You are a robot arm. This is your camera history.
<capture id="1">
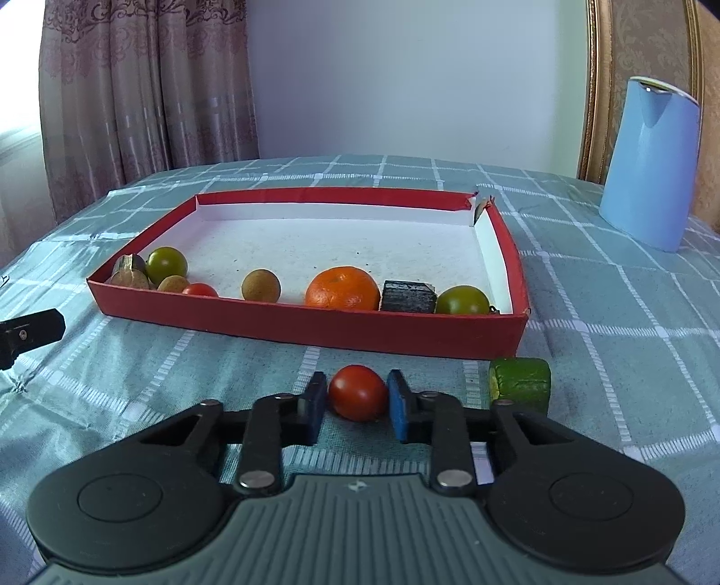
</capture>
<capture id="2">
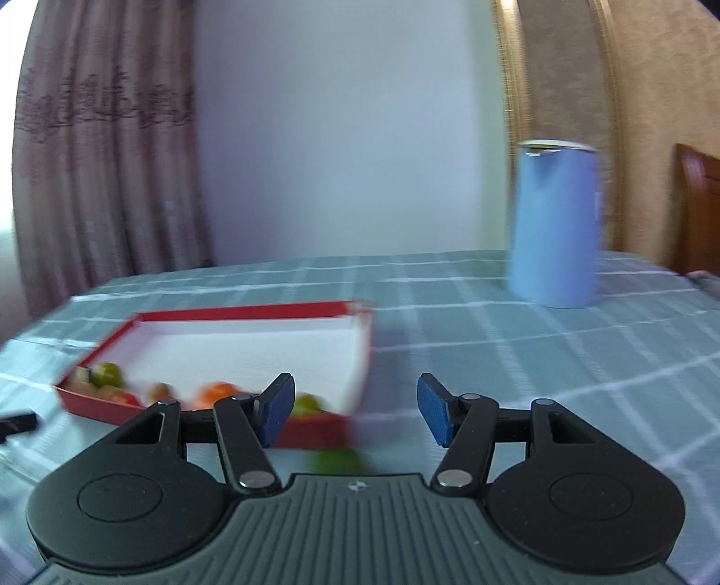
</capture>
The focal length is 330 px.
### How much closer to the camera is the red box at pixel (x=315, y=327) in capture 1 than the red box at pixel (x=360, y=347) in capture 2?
14 cm

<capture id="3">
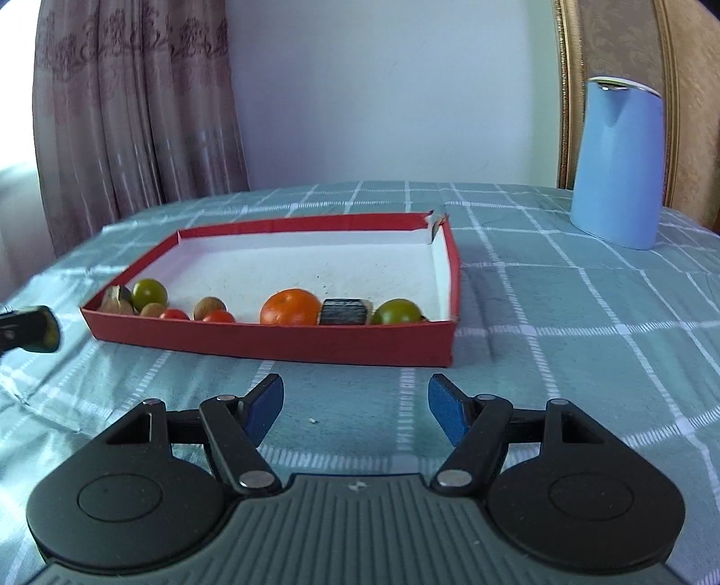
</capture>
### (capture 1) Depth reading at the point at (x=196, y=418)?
8 cm

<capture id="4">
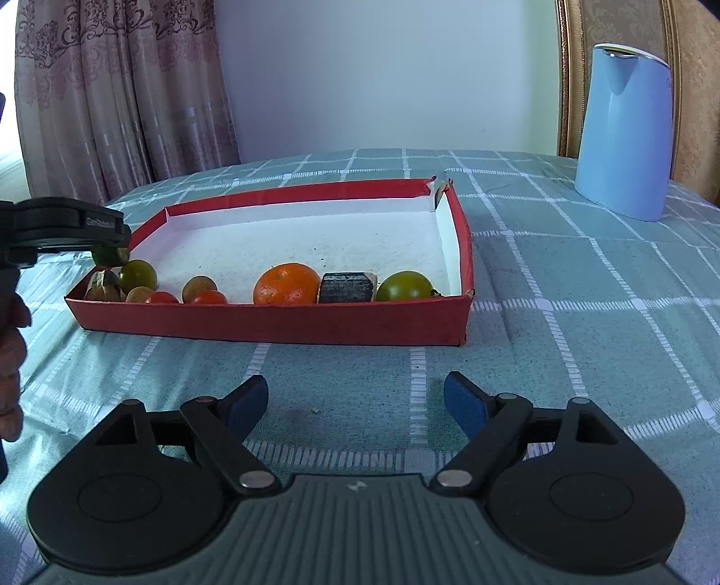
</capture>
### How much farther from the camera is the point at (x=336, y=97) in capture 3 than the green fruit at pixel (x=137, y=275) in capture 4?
81 cm

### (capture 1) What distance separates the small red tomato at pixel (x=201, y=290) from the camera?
20 cm

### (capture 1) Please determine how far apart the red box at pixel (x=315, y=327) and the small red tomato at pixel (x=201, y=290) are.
8 cm

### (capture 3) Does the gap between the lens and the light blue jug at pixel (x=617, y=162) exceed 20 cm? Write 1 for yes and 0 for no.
1

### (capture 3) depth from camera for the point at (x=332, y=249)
35 cm

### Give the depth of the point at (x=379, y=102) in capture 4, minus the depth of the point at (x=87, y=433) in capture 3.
83 cm

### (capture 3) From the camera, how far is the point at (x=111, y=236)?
54 cm

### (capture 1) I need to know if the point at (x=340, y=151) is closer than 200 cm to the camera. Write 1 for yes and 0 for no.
1

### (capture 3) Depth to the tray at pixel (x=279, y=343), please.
20 cm

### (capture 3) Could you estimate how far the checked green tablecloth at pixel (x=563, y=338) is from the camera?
21 cm

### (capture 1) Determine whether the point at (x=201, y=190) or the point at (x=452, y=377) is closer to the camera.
the point at (x=452, y=377)

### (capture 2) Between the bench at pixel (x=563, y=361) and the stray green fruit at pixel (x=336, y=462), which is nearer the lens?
the stray green fruit

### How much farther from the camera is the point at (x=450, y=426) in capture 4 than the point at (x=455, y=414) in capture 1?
6 cm

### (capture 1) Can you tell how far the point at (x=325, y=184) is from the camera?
46 cm

